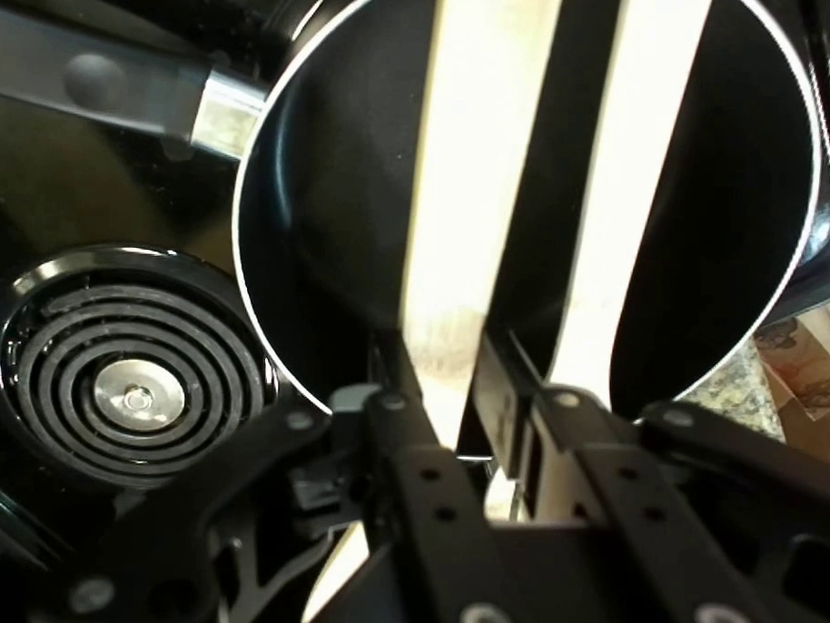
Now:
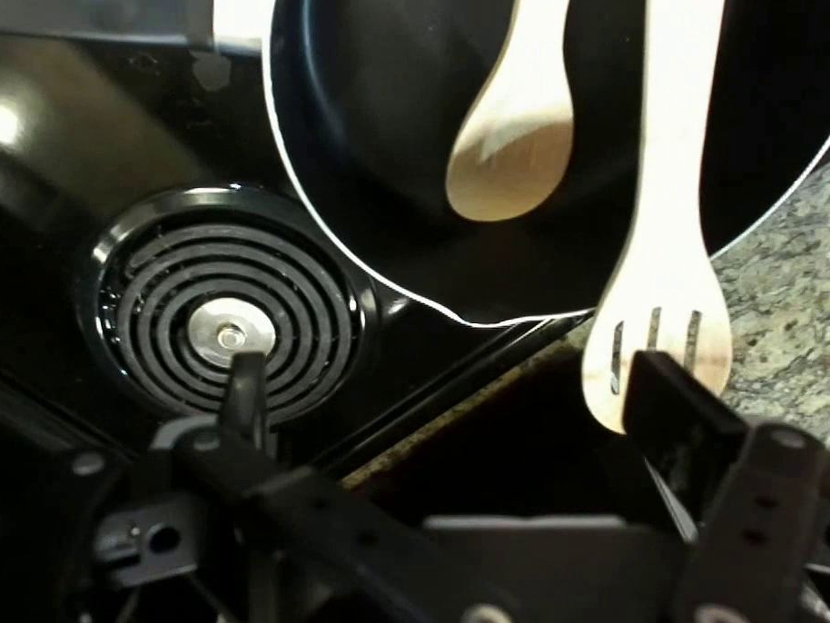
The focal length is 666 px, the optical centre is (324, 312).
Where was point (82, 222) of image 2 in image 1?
[10, 251]
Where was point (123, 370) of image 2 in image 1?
[14, 410]
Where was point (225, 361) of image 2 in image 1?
[129, 420]
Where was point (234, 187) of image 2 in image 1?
[176, 255]
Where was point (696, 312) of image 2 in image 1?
hidden
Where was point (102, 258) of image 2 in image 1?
[20, 292]
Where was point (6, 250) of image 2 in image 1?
out of view
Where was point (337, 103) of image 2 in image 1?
[296, 203]
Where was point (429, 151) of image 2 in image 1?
[374, 265]
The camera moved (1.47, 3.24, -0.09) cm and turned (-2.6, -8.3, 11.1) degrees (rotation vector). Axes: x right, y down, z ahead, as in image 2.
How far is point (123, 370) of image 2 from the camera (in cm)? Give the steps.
Same point in image 1: (14, 410)
Lens distortion: small
With the camera's turn undone = (14, 410) rotated by (2.6, 8.3, -11.1) degrees = (146, 421)
Disparity in y = 421 - 370 = 51 px
Pixels from centre = 421 - 312 = 109 px
Depth = (focal length * move down - pixels from centre * move ahead) / disparity = (666 * 3.24 - 109 * (-0.09)) / 51 = (2157.84 - (-9.81)) / 51 = 2167.65 / 51 = 42.5 cm
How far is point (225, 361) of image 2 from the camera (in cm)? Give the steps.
Same point in image 1: (129, 420)
Lens distortion: small
With the camera's turn undone = (129, 420) rotated by (2.6, 8.3, -11.1) degrees = (251, 412)
Disparity in y = 412 - 361 = 51 px
Pixels from centre = 412 - 312 = 100 px
Depth = (focal length * move down - pixels from centre * move ahead) / disparity = (666 * 3.24 - 100 * (-0.09)) / 51 = (2157.84 - (-9)) / 51 = 2166.84 / 51 = 42.5 cm
